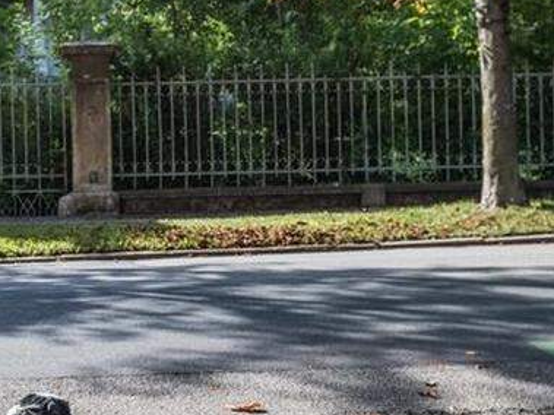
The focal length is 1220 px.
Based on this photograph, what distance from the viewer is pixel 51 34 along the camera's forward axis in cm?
2434

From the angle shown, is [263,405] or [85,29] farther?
[85,29]

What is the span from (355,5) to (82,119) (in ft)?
18.5

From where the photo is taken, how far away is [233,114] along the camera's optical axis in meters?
17.6

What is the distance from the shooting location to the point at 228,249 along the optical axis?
42.4 ft

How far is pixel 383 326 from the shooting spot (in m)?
7.71

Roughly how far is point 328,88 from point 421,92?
1381mm

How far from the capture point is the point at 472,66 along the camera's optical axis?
1904cm

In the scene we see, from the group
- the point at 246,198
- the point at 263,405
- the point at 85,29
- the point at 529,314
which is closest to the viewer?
the point at 263,405

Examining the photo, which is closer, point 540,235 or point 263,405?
point 263,405

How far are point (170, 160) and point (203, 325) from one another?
9.82 metres

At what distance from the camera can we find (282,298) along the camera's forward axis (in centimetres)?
890

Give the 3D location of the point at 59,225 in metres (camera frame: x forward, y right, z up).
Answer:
(14.86, -2.68, -0.23)

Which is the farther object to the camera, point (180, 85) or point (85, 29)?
point (85, 29)

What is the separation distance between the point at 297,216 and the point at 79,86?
3.60 metres

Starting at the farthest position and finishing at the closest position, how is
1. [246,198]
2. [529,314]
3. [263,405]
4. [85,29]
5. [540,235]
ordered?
[85,29] → [246,198] → [540,235] → [529,314] → [263,405]

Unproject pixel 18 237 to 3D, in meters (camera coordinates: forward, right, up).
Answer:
(13.63, -2.93, -0.34)

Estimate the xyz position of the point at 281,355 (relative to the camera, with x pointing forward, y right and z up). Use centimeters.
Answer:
(674, 1, -81)

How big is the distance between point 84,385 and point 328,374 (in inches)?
48.6

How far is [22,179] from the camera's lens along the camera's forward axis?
672 inches

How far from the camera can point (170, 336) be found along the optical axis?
733cm

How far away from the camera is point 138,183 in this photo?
1733cm

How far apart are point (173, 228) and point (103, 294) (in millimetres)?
4533
